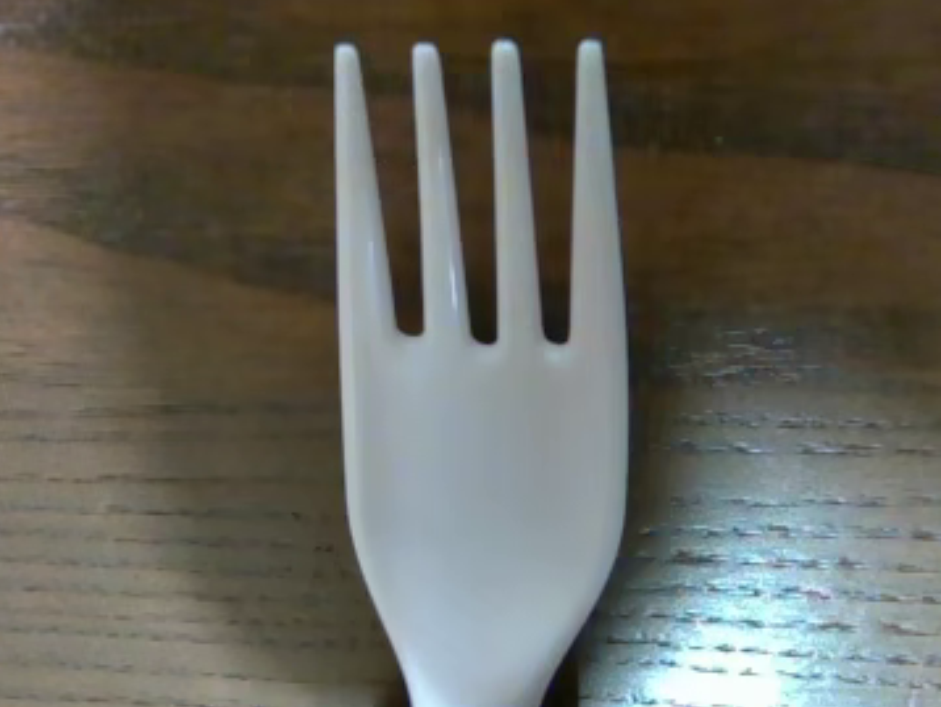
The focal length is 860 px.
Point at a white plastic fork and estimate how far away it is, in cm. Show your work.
Pixel: (487, 424)
Endpoints: (348, 493), (624, 482)
Apparent size = √((624 - 348)² + (493 - 482)²) = 276 px
Real size ≈ 2.6 cm
Distance from the camera = focal length · real size / apparent size = 860 · 2.6 / 276 = 8.1 cm
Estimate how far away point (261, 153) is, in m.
0.071
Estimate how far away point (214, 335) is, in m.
0.078
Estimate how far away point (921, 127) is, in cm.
6.7
